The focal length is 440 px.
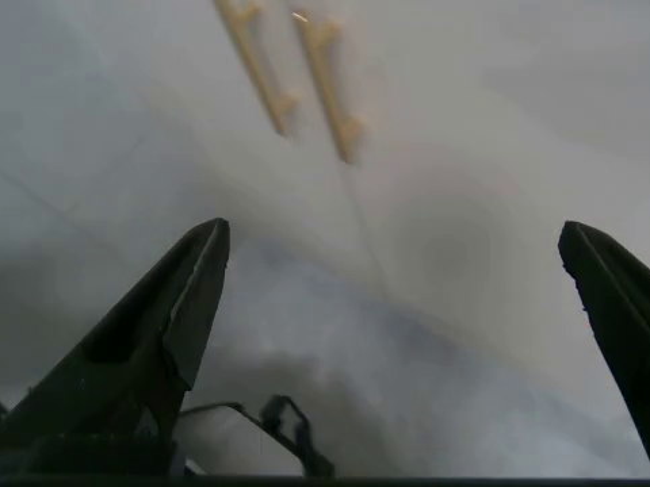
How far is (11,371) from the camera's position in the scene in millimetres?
808

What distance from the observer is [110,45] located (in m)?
0.64

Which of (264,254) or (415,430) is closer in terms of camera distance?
(415,430)

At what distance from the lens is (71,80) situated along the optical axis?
0.68m

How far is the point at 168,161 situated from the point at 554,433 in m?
0.83

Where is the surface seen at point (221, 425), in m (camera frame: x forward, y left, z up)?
(0.656, 0.149, -0.265)

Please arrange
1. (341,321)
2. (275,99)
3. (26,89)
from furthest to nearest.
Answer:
(341,321)
(26,89)
(275,99)

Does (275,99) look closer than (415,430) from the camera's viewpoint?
Yes

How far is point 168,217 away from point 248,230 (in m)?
0.19

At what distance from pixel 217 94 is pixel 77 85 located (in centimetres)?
27.4

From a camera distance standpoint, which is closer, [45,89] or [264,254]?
[45,89]

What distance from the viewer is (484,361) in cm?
77.2

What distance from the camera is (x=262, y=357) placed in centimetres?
91.2

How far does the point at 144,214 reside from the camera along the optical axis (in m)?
0.86

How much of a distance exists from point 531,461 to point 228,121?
0.69 metres

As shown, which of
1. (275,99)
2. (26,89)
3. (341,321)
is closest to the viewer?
(275,99)

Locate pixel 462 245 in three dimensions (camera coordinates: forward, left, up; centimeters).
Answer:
(50.2, -16.1, -0.2)

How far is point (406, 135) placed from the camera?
404 mm

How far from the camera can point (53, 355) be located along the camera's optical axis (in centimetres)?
85.1

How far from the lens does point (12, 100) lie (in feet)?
2.10

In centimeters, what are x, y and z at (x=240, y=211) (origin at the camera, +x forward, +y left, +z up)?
(93.0, 17.1, 6.6)

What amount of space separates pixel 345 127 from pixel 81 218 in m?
0.55

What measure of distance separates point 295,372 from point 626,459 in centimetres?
57.6
